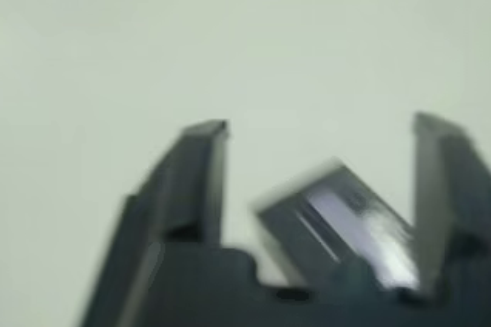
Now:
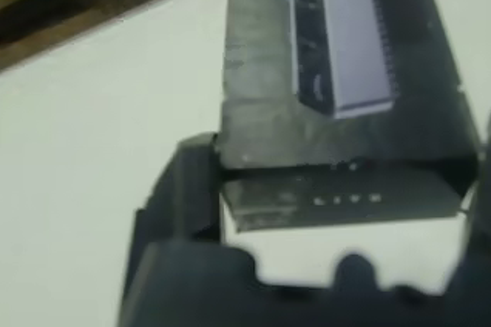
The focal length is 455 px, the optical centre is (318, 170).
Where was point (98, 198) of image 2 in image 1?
[118, 82]
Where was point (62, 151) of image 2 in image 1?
[106, 30]
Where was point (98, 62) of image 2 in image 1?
out of view
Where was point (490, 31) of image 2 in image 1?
out of view
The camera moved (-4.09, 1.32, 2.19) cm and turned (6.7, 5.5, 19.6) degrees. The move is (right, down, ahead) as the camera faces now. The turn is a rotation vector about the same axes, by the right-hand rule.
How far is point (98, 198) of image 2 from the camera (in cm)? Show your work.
Same point in image 1: (118, 82)
Lens distortion: small
Without the rotation = (118, 82) rotated by (-6.7, -5.5, -19.6) degrees = (56, 215)
Disparity in x = 56 - 98 = -42 px
Pixels from centre = 56 - 318 = -262 px
Depth = (focal length · move right - pixels from centre · move ahead) / disparity = (455 · (-4.09) - (-262) · 2.19) / (-42) = (-1860.95 - (-573.78)) / (-42) = -1287.17 / (-42) = 30.6 cm
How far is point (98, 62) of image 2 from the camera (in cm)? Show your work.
Same point in image 1: out of view, so can't triangulate
Estimated depth ≈ 48.5 cm
